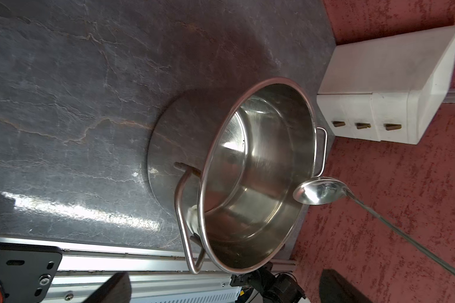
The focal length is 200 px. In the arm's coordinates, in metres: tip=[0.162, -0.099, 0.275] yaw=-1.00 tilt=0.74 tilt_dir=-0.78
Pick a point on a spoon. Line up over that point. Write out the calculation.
Spoon: pixel (320, 190)
Spot straight below the gripper: (101, 159)
Error right in the picture ≈ 0.237 m
Error up in the picture ≈ -0.047 m
Picture right, in the arm's axes = (cos(yaw), sin(yaw)) = (cos(-1.00), sin(-1.00)) = (0.540, -0.841)
Picture up, in the arm's axes = (-sin(yaw), cos(yaw)) = (0.841, 0.540)
Move = error right × picture right + error up × picture up = 0.237 × (0.540, -0.841) + (-0.047) × (0.841, 0.540) = (0.088, -0.225) m
Goal = tip + move = (0.162, -0.099) + (0.088, -0.225) = (0.250, -0.324) m
Length of the move = √(0.088² + (-0.225)²) = 0.242 m
Already lined up (within 0.02 m)? 0.242 ≥ 0.02, so no
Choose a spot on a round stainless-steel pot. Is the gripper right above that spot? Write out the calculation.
Round stainless-steel pot: pixel (232, 155)
Spot straight below the gripper: (101, 159)
Error right in the picture ≈ 0.253 m
Error up in the picture ≈ -0.039 m (measured parallel to the ground, though from here the point appears above the landing spot)
Picture right, in the arm's axes = (cos(yaw), sin(yaw)) = (cos(-1.00), sin(-1.00)) = (0.540, -0.841)
Picture up, in the arm's axes = (-sin(yaw), cos(yaw)) = (0.841, 0.540)
Move = error right × picture right + error up × picture up = 0.253 × (0.540, -0.841) + (-0.039) × (0.841, 0.540) = (0.104, -0.234) m
Goal = tip + move = (0.162, -0.099) + (0.104, -0.234) = (0.266, -0.333) m
Length of the move = √(0.104² + (-0.234)²) = 0.256 m
Lined up (within 0.02 m)? 0.256 ≥ 0.02, so no
